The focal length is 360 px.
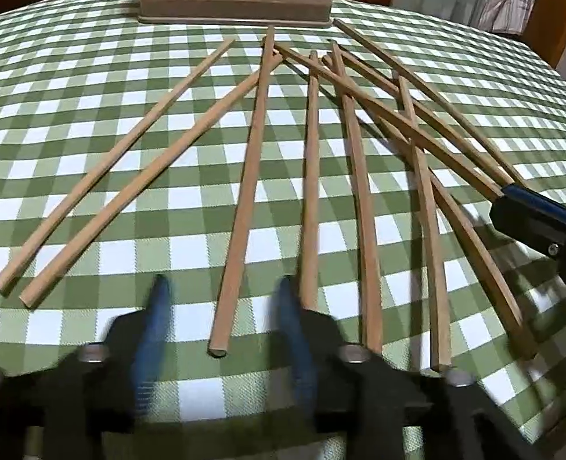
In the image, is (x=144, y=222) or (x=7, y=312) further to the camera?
(x=144, y=222)

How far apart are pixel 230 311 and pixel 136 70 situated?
0.182 meters

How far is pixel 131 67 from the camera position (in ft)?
0.707

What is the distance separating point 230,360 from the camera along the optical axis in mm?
117

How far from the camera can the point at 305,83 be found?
23.1cm

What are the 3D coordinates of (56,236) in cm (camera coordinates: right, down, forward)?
(-9.4, 0.5, 12.9)

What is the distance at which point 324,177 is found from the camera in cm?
17.6

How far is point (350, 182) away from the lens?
0.579ft

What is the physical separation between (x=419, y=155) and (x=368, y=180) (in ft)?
0.121

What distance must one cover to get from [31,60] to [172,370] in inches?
10.47

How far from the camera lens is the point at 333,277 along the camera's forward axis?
0.470 ft

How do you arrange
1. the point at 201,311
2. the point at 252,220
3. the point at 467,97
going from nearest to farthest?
the point at 201,311 < the point at 252,220 < the point at 467,97

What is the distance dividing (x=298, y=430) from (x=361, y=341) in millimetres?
41

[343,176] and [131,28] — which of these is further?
[131,28]

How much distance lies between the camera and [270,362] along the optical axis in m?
0.119

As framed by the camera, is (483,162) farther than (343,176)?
Yes

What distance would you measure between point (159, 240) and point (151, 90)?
0.377 feet

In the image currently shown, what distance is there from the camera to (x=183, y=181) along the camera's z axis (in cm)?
16.0

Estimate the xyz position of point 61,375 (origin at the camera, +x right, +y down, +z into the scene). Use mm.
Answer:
(-45, 33, 61)

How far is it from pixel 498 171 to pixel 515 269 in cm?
7.0

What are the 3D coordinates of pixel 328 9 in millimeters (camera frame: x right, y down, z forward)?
(50, -205, 291)

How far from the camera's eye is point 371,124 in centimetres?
21.2

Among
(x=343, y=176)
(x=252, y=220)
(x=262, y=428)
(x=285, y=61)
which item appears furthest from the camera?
(x=285, y=61)
